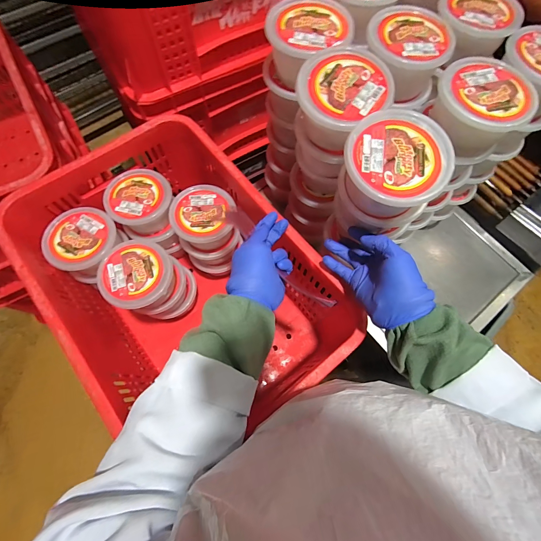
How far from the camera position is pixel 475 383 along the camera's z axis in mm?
290

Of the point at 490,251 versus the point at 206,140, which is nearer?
the point at 206,140

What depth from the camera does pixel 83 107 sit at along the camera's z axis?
1.744 metres

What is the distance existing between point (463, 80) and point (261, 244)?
332 mm

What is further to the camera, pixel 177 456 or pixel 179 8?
pixel 179 8

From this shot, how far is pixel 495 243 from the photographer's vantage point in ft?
2.278

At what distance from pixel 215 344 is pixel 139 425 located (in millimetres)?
95

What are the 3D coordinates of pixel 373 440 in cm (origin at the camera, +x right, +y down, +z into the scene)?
(6.9, 11.4, 19.1)

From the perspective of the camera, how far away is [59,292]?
468mm

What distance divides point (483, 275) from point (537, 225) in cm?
15.1

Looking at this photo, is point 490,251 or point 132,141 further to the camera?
point 490,251

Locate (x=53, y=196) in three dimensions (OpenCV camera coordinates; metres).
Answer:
(-0.370, -0.126, 0.515)

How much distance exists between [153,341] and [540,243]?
90.9 centimetres

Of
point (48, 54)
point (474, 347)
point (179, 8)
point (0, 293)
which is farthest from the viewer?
point (48, 54)

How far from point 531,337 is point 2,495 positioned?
2.462 m

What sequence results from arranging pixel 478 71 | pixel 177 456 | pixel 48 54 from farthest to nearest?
pixel 48 54
pixel 478 71
pixel 177 456

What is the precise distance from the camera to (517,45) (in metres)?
0.398

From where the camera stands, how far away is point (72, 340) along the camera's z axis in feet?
1.313

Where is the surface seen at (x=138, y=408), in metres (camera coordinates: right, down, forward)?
(-0.130, 0.137, 0.292)

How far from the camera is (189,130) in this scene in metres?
0.539

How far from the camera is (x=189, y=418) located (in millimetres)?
277

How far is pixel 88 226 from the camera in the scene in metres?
0.529

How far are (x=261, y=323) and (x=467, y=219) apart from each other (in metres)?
0.664
